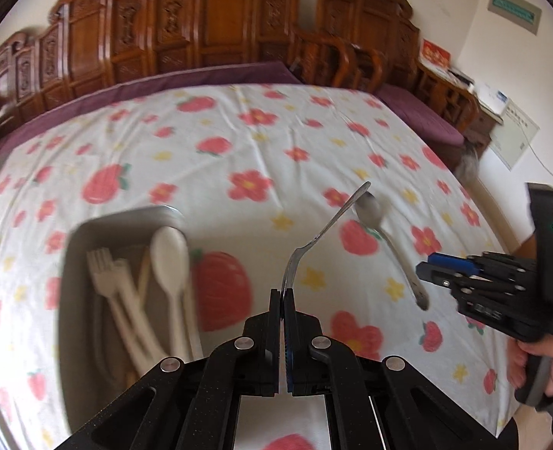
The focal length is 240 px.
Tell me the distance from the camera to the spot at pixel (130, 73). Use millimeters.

796 millimetres

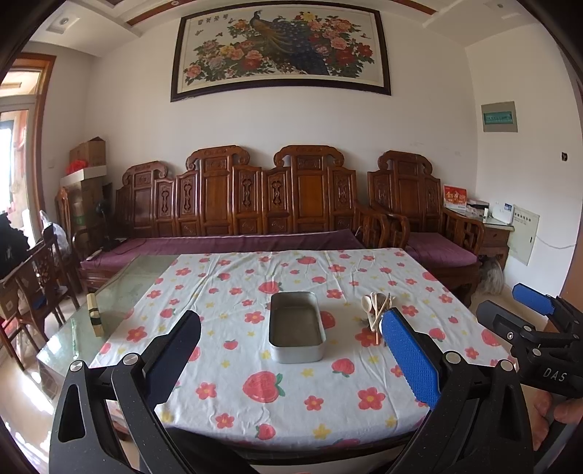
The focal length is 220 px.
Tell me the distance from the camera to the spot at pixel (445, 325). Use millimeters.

494 millimetres

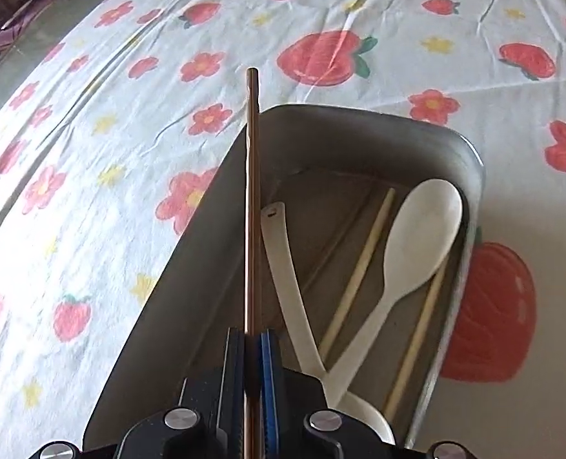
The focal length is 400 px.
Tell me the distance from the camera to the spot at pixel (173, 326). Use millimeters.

181 millimetres

